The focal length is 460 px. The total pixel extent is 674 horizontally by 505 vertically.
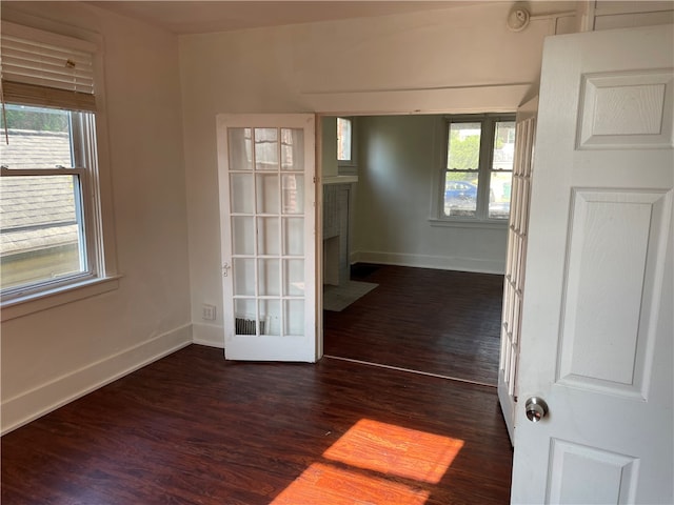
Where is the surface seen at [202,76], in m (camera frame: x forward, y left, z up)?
(3.80, 1.11, 1.45)

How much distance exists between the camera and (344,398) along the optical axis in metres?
3.24

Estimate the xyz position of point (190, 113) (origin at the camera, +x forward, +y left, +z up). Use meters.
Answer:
(3.89, 1.24, 1.18)

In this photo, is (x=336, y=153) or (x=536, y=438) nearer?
(x=536, y=438)

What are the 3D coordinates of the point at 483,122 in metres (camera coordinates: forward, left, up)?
(6.79, -2.16, 1.91)

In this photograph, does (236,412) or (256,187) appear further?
(256,187)

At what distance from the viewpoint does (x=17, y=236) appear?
109 inches

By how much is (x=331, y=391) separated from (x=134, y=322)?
1639 mm

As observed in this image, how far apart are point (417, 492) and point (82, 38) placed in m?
3.38

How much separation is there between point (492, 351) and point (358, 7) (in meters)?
2.97

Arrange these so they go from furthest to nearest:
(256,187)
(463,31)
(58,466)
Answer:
(256,187) > (463,31) > (58,466)

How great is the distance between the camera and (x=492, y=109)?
308 cm

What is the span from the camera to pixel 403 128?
7.24 meters

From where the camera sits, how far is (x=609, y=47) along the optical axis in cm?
117

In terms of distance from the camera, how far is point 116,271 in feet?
11.1

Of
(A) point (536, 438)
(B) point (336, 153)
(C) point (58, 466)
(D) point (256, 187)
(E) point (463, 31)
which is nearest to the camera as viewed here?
(A) point (536, 438)

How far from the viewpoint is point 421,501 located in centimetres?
224

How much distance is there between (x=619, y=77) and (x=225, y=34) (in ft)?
10.5

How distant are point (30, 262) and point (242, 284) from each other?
5.00 ft

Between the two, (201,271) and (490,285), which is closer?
(201,271)

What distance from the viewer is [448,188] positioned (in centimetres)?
721

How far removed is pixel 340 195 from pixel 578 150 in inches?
202

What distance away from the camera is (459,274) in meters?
7.00
